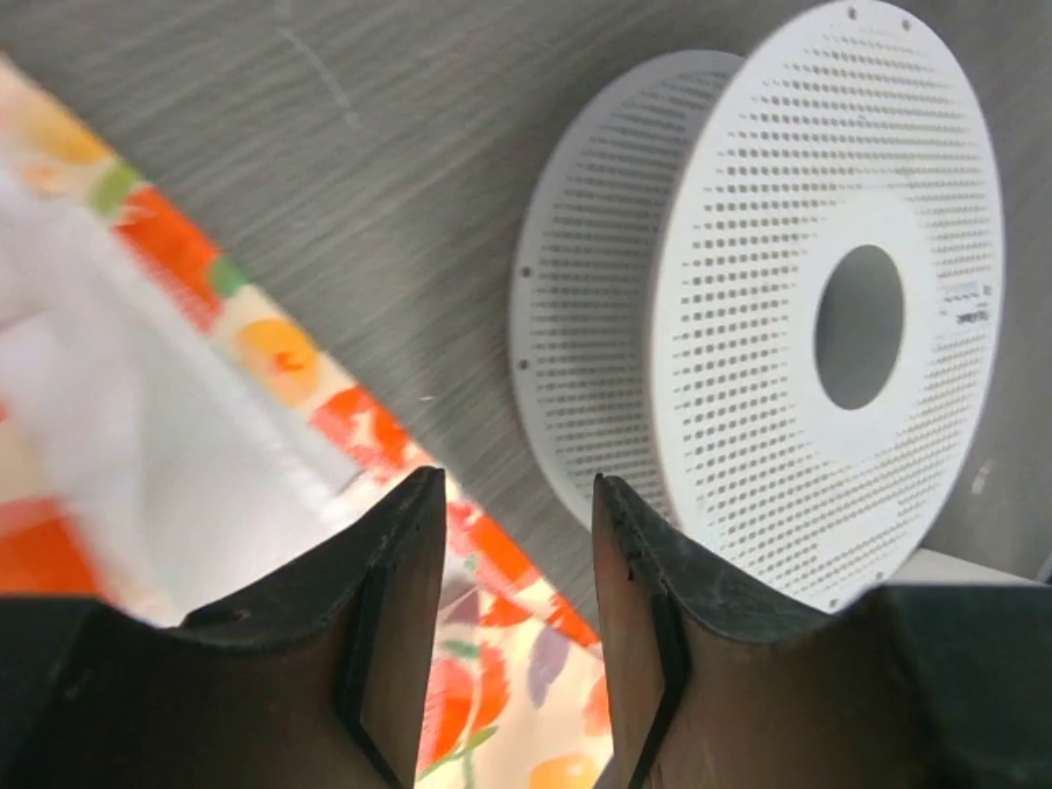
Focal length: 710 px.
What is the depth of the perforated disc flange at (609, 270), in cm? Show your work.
Actual size ≈ 15.8 cm
Endpoints: (570, 508), (644, 65)
Apparent size = √((644 − 570)² + (508 − 65)²) = 449 px
Depth = focal length × actual size / apparent size = 710 × 15.8 / 449 = 25.0 cm
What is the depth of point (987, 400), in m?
0.45
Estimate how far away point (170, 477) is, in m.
0.17
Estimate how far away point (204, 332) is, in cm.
17.5
